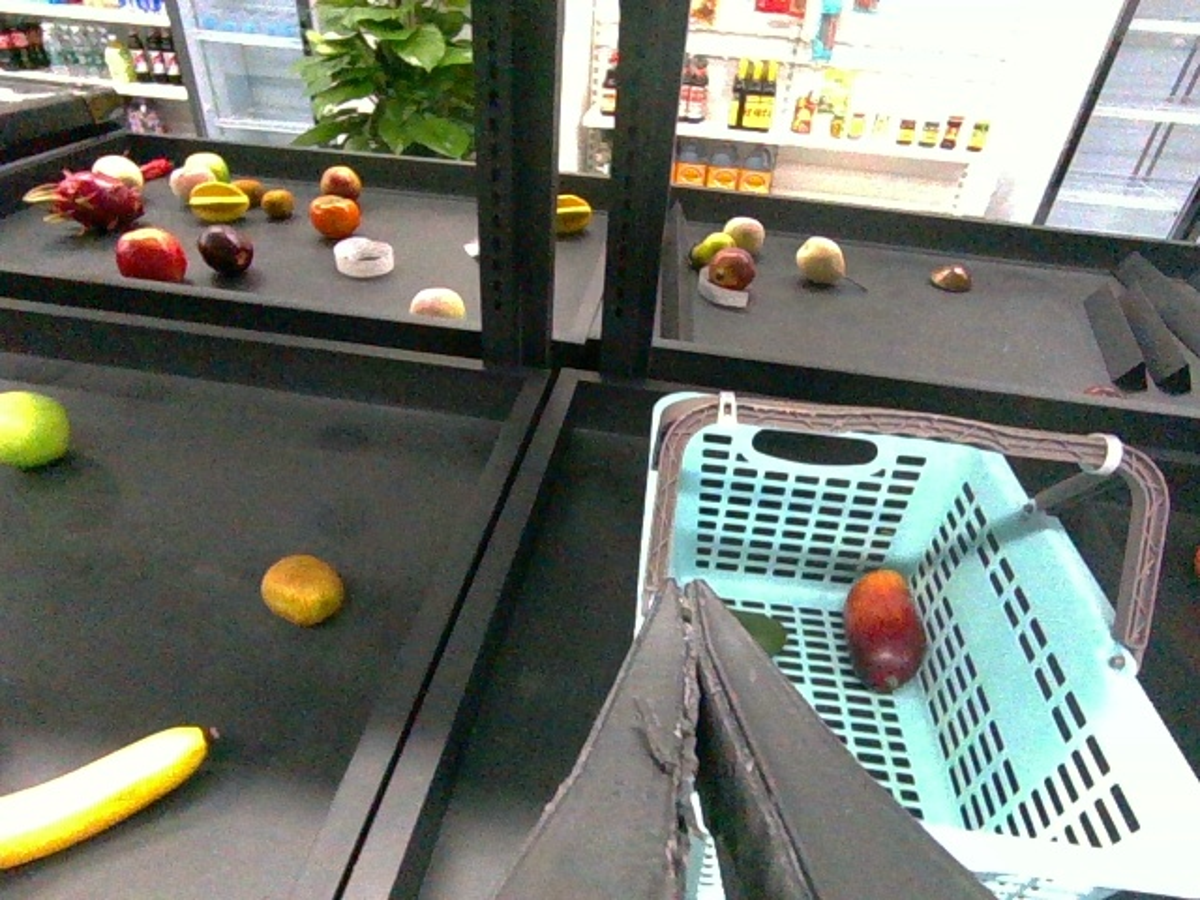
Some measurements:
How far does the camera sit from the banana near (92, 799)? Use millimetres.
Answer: Approximately 494 millimetres.
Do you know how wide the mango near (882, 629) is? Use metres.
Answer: My estimate is 0.063 metres.
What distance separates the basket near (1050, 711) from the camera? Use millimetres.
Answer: That's 477 millimetres.
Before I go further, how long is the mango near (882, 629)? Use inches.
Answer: Maybe 4.0 inches.
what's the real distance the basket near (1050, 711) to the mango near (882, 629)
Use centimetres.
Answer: About 16.5 centimetres.
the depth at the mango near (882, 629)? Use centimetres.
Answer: About 63.3 centimetres from the camera.
